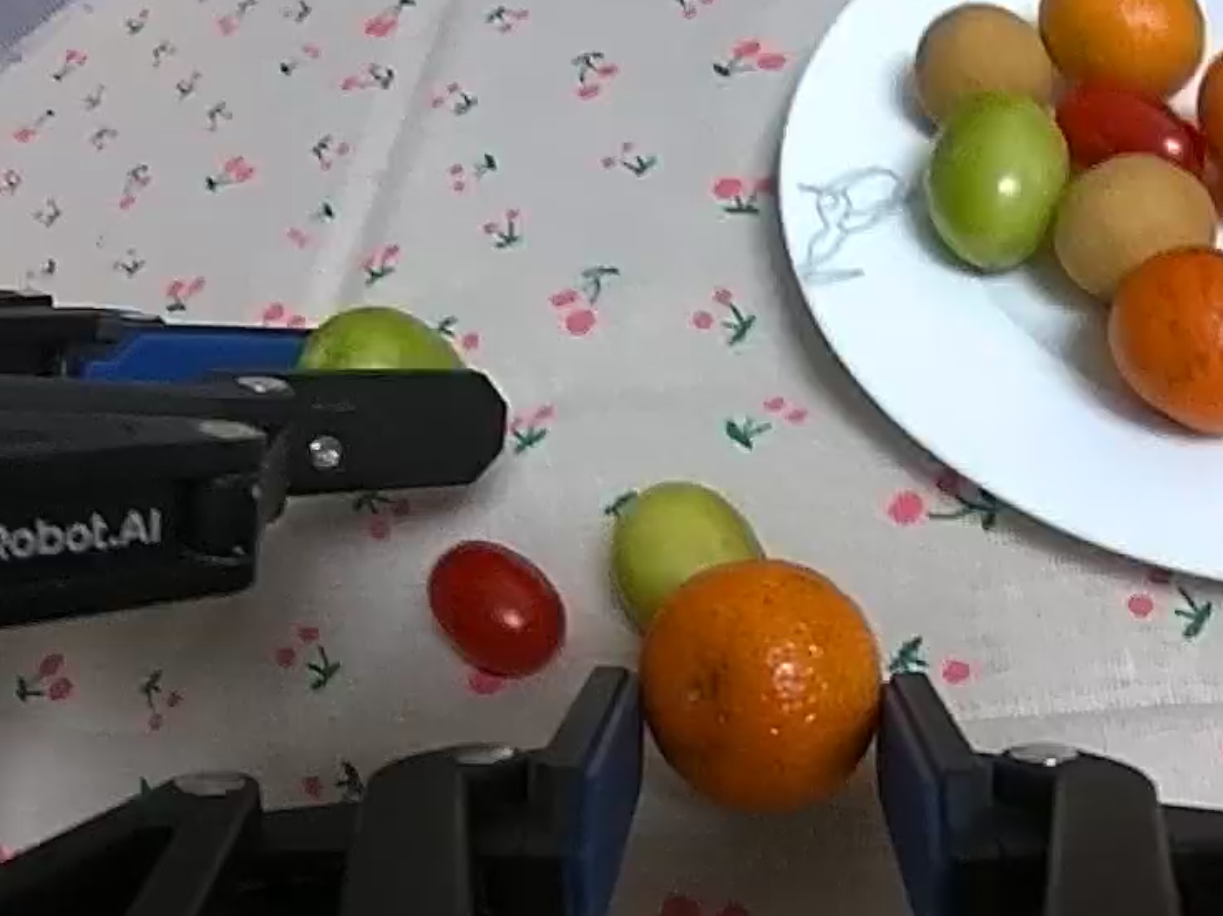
> To get to the green fruit at pixel 996,173, what vertical direction in the photo does the red tomato at pixel 498,608 need to move in?
up
> To end up at the red tomato at pixel 498,608, should the green fruit at pixel 996,173 be nudged left or right?
left
> As the image shows it, is the white plate at pixel 996,367 left or right of the red tomato at pixel 498,608?
right
> Considering only width, is the green fruit at pixel 996,173 narrow enough to pass between fingers opened to 0.01 m? Yes or no?
no
> Is the width of the red tomato at pixel 498,608 too great for fingers that open to 0.015 m? Yes or no?
yes
> Relative to where the white plate at pixel 996,367 is in the frame, is the green fruit at pixel 996,173 up or down?
up
